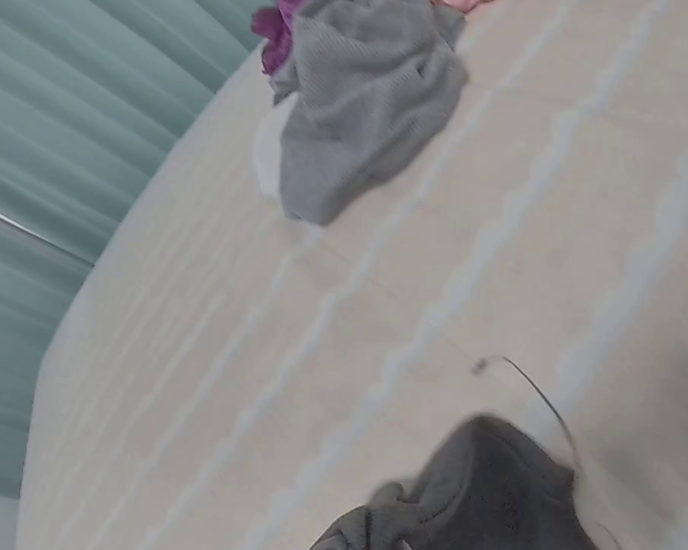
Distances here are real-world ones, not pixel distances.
> Quick check: how far is the spot at column 430, row 193 from the spot at column 682, row 410?
approximately 7.4 inches
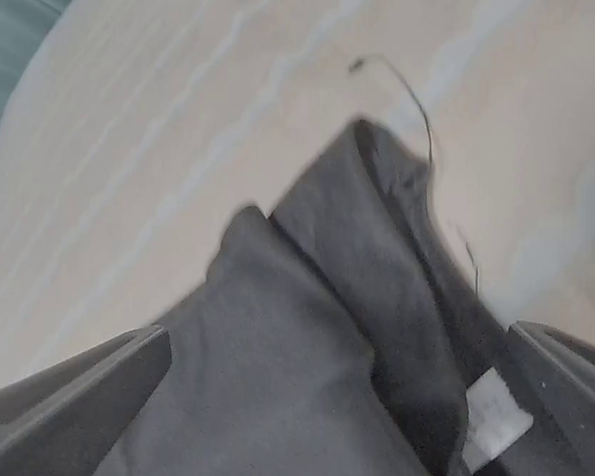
> Quick check: how far is the spot at column 185, row 88 from the spot at column 528, row 320?
approximately 9.8 inches
